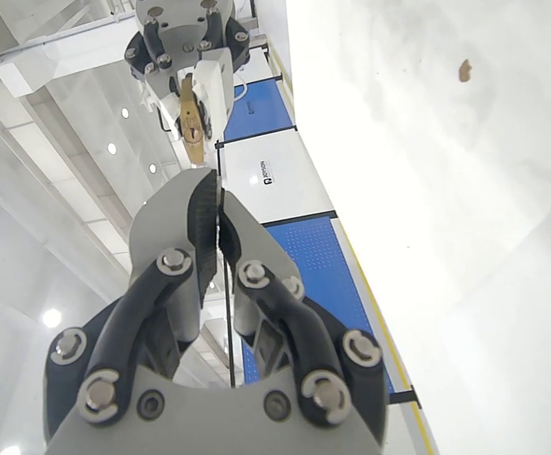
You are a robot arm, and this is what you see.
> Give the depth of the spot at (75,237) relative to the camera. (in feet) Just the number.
12.8
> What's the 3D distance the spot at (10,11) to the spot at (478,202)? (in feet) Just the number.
16.6
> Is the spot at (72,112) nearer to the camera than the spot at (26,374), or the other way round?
spot at (26,374)
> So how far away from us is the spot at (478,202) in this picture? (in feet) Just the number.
0.7
